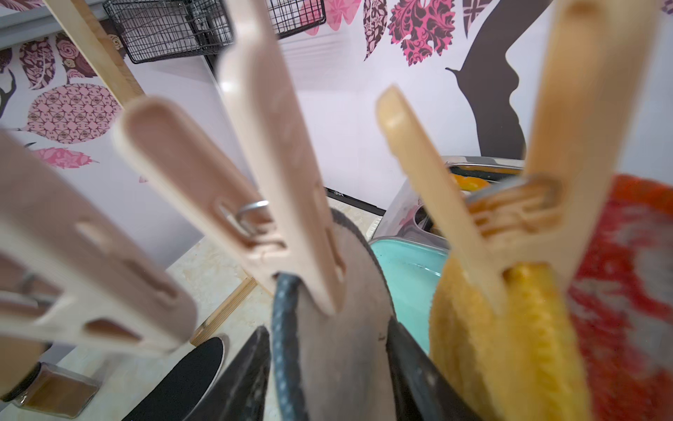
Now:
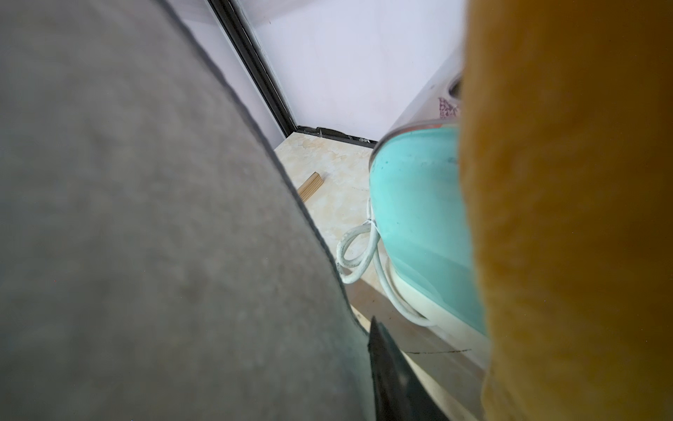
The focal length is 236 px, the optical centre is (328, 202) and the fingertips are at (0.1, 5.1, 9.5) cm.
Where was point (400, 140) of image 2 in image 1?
[389, 244]
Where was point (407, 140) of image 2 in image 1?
[392, 245]
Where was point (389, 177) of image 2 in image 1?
[384, 265]
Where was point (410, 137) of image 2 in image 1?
[394, 243]
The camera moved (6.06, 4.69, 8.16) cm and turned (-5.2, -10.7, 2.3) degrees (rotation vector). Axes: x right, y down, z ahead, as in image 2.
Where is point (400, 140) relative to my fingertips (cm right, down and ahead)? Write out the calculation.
Same point in image 1: (389, 244)
Lens distortion: small, but non-square pixels can throw off triangulation
Estimated depth: about 12.9 cm
Right of the camera: about 3.9 cm
Down from the camera: about -3.2 cm
Offset = (right, down, depth) - fingertips = (3.9, -3.2, 12.9) - (0.1, 5.1, 9.5) = (3.8, -8.3, 3.4) cm
Would the fingertips close on that exact spot? no
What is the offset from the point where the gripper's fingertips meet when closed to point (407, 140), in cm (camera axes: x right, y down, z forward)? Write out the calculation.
Same point in image 1: (392, 245)
Lens distortion: small, but non-square pixels can throw off triangulation
Estimated depth: about 12.5 cm
Right of the camera: about 4.2 cm
Down from the camera: about -3.1 cm
Offset = (right, down, depth) - fingertips = (4.2, -3.1, 12.5) - (0.1, 5.1, 9.5) = (4.1, -8.2, 3.0) cm
Would the fingertips close on that exact spot? no
